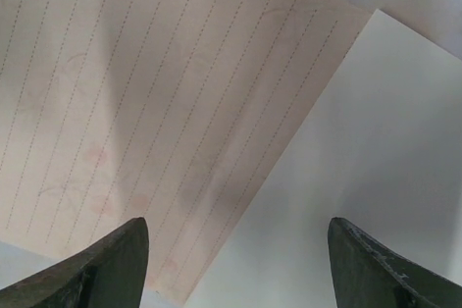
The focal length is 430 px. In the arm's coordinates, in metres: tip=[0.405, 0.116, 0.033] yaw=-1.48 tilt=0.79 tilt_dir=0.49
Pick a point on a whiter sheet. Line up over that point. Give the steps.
Whiter sheet: pixel (137, 50)
Spot straight below the gripper: (253, 216)
Offset right in the image ≈ -0.047 m
Offset up in the image ≈ 0.064 m
Image right, in the arm's axes = (cos(yaw), sin(yaw)) = (cos(-1.48), sin(-1.48)) = (0.091, -0.996)
Image up, in the arm's axes = (-sin(yaw), cos(yaw)) = (0.996, 0.091)
Move = offset right × image right + offset up × image up = -0.047 × (0.091, -0.996) + 0.064 × (0.996, 0.091) = (0.059, 0.053) m
Goal = tip + move = (0.405, 0.116) + (0.059, 0.053) = (0.464, 0.169) m
Length of the move = √(0.059² + 0.053²) = 0.079 m
Lined up before the move (within 0.02 m)? 0.079 ≥ 0.02, so no
